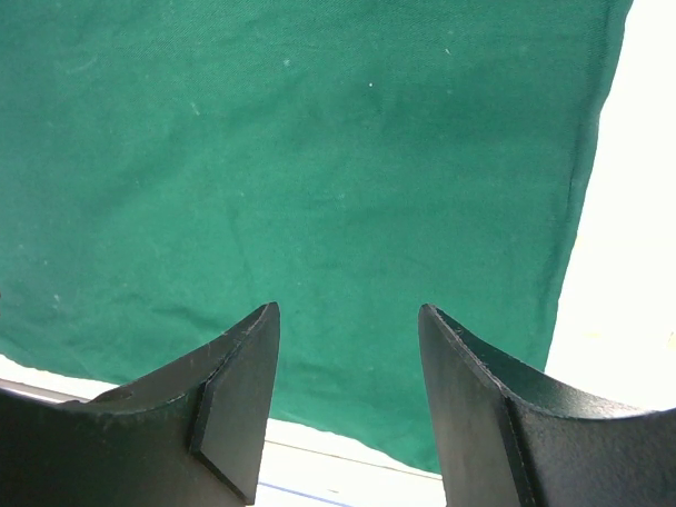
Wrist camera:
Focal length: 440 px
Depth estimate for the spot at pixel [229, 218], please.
26.2 cm
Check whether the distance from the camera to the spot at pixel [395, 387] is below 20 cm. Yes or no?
no
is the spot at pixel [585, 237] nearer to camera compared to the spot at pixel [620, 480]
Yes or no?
no
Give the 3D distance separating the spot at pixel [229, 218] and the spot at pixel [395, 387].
15.5 cm
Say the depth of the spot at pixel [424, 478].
35.4 cm
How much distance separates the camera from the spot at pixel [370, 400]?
30.7 cm
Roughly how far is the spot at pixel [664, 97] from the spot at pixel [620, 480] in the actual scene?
16.6 cm
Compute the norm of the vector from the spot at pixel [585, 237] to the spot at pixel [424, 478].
25.4 cm
